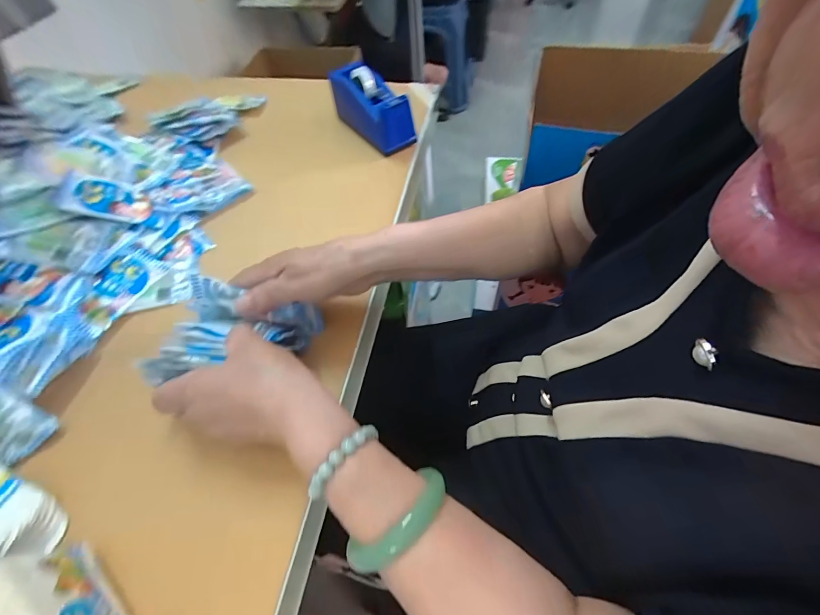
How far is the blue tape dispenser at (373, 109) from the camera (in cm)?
53.9
